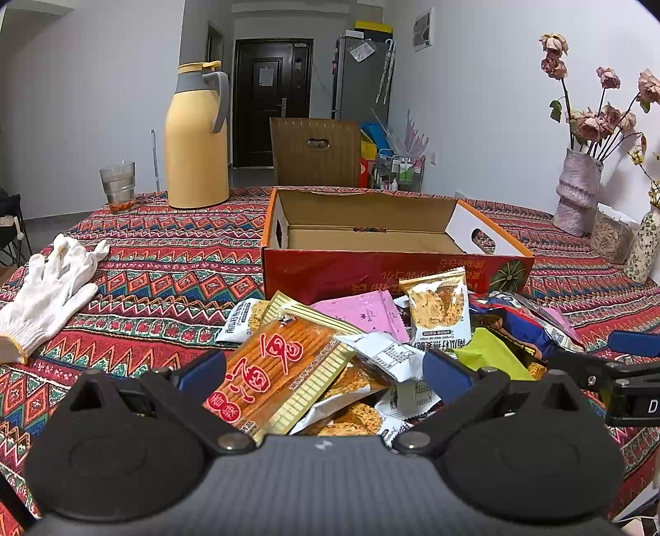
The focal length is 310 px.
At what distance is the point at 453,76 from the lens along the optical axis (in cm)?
148.9

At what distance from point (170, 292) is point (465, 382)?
0.327 metres

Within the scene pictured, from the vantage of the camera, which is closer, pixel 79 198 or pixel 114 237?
pixel 114 237

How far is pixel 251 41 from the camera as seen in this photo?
142.41 inches

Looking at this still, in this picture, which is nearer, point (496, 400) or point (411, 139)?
point (496, 400)

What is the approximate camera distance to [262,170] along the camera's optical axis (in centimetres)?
429.9

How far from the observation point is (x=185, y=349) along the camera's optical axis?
25.7cm

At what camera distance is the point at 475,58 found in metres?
1.217

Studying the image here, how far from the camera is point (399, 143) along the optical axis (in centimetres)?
255.2

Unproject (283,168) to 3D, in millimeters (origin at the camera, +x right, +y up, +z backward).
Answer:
(-169, 428, -1178)

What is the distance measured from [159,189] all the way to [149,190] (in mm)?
106

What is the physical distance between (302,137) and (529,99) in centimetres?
98.7

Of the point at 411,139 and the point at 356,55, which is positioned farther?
the point at 356,55

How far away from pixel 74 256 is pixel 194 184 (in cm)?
30.0

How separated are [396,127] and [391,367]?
9.461 feet

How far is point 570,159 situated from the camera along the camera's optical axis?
613 mm

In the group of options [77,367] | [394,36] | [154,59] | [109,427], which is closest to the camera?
[109,427]

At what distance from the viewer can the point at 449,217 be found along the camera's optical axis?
52.7cm

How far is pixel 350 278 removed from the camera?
306 millimetres

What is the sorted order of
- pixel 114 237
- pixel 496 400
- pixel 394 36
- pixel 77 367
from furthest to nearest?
pixel 394 36, pixel 114 237, pixel 77 367, pixel 496 400

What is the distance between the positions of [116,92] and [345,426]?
3197 millimetres

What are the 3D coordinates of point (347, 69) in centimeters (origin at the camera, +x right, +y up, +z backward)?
(22.4, 204.9, -257.0)

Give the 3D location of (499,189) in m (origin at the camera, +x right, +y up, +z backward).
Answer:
(0.806, 0.399, -1.229)
